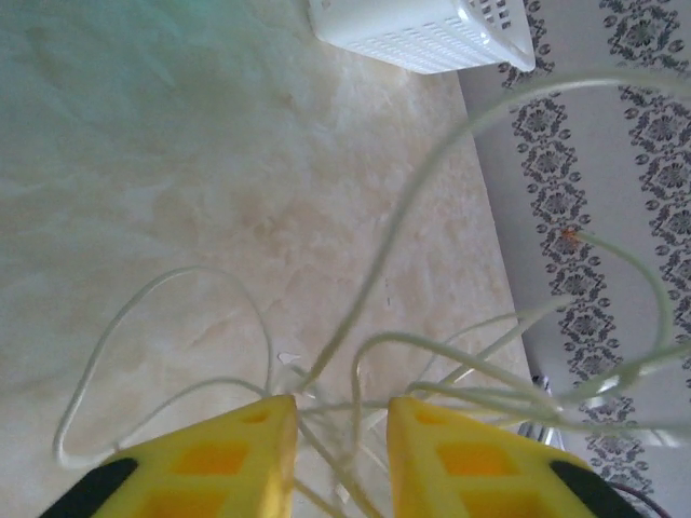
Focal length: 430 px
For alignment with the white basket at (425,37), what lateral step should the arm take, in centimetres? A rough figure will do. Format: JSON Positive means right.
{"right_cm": 6}
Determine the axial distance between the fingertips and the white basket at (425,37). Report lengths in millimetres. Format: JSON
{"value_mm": 249}
